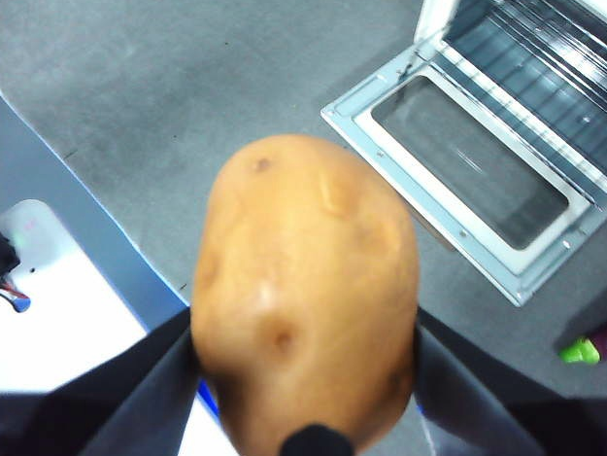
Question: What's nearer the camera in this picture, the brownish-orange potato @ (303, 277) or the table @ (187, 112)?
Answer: Pretty sure it's the brownish-orange potato.

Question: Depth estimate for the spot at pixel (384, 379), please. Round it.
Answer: It's 9 centimetres away.

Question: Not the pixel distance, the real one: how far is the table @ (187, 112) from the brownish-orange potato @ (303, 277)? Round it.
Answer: My estimate is 51 centimetres.

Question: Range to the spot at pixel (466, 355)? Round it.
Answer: 10 centimetres.

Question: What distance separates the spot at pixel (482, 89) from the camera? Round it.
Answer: About 50 centimetres.

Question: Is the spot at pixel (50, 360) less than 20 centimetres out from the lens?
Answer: no

